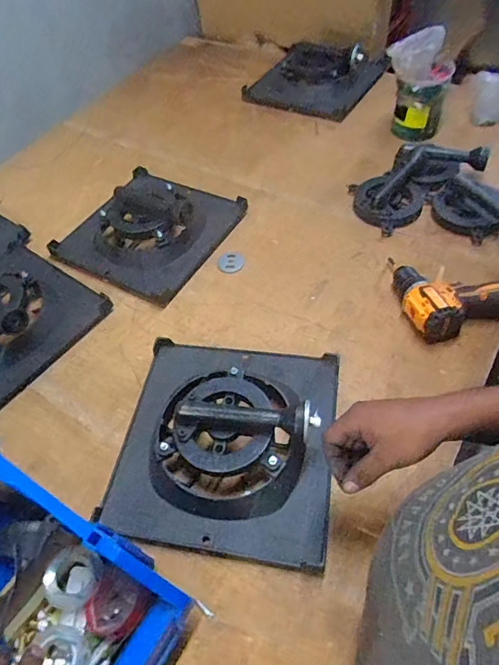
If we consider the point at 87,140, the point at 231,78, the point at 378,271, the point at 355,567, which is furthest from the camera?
the point at 231,78

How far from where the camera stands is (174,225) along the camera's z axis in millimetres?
841

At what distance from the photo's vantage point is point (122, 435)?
2.214 feet

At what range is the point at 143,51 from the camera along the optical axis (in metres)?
1.522

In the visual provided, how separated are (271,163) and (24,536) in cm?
89.7

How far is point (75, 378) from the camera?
2.435 ft

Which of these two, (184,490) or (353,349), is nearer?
(184,490)

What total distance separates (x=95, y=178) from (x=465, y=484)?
106.8 centimetres

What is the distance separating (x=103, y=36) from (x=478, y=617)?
167.7 centimetres

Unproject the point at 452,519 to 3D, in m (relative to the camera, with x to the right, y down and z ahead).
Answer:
(0.141, 0.130, 0.310)

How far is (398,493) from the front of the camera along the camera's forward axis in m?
0.592

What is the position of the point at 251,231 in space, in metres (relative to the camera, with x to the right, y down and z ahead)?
(0.003, -0.209, 0.925)

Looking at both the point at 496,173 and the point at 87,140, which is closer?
the point at 496,173

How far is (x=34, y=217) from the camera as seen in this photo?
1024 millimetres

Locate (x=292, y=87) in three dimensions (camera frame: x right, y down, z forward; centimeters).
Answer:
(12.2, -70.1, 128.0)

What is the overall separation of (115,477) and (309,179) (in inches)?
29.79

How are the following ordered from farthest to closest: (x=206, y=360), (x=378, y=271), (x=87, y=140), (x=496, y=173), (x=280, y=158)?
(x=87, y=140) > (x=280, y=158) > (x=496, y=173) > (x=378, y=271) > (x=206, y=360)

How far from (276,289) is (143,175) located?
0.456 metres

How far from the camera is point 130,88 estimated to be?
1.310 metres

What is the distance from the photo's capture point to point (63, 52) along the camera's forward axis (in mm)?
1216

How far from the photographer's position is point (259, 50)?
1497 millimetres

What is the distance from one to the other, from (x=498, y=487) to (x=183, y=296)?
2.095 feet

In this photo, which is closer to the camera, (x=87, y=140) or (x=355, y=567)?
(x=355, y=567)
